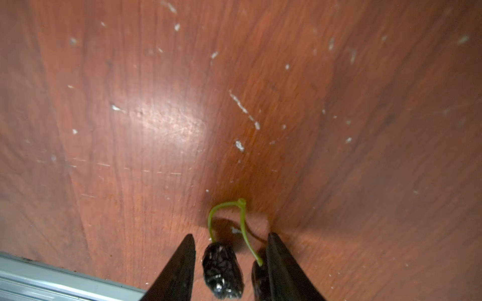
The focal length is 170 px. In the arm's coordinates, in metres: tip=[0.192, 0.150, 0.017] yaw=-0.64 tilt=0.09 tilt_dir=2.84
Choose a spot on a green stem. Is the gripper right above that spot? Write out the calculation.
Green stem: pixel (240, 204)
Spot straight below the gripper: (231, 226)
Offset right in the image ≈ 0.005 m
Offset up in the image ≈ 0.019 m
Image right, in the arm's axes = (cos(yaw), sin(yaw)) = (cos(-0.64), sin(-0.64)) = (0.802, -0.597)
Image up, in the arm's axes = (-sin(yaw), cos(yaw)) = (0.597, 0.802)
Move = offset right * image right + offset up * image up = 0.005 * (0.802, -0.597) + 0.019 * (0.597, 0.802) = (0.015, 0.012) m
New position = tip + move = (0.192, 0.150) + (0.015, 0.012) = (0.207, 0.162) m
Distance to move = sqrt(0.015^2 + 0.012^2) = 0.019 m
Lined up (within 0.02 m)? 0.019 < 0.02, so yes
